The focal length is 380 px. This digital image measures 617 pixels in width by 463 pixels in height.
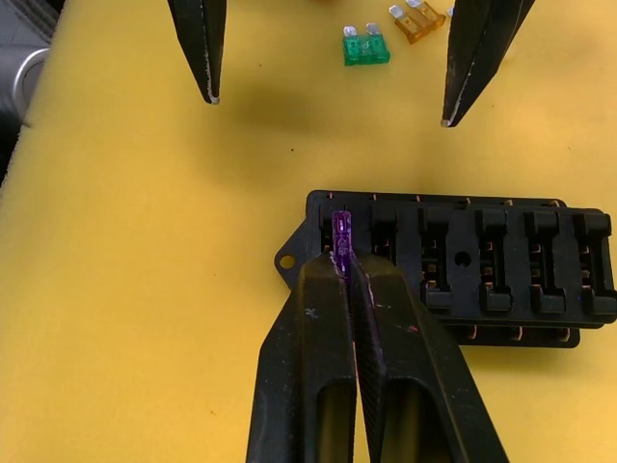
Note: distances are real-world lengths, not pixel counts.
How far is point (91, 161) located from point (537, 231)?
0.504 feet

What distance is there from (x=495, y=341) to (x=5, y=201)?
17.3 cm

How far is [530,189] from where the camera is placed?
13.9 cm

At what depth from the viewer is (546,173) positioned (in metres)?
0.141

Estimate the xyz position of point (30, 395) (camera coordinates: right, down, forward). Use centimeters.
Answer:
(-9.1, 5.5, 12.0)

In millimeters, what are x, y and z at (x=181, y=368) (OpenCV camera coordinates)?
(-41, 46, 121)

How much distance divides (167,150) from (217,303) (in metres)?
0.059

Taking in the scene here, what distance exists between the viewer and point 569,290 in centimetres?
10.8

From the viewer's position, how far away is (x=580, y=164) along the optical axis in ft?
0.468

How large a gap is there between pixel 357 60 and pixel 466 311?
104 millimetres

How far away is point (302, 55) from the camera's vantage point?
0.150 m

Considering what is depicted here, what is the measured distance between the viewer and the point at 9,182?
0.131 metres

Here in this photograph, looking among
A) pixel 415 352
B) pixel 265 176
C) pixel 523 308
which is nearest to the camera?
pixel 415 352

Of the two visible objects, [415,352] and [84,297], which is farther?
[84,297]

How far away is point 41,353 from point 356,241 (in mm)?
111

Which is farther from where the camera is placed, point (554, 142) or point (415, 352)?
point (554, 142)

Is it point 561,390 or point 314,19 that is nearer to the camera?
point 561,390

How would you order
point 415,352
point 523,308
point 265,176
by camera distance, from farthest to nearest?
point 265,176, point 523,308, point 415,352

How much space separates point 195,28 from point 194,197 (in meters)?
0.057

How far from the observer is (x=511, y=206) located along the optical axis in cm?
11.5

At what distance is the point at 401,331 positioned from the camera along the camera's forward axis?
64 mm

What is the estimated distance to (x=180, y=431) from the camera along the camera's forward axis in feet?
0.385

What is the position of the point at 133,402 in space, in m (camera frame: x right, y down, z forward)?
(-0.057, 0.056, 0.119)
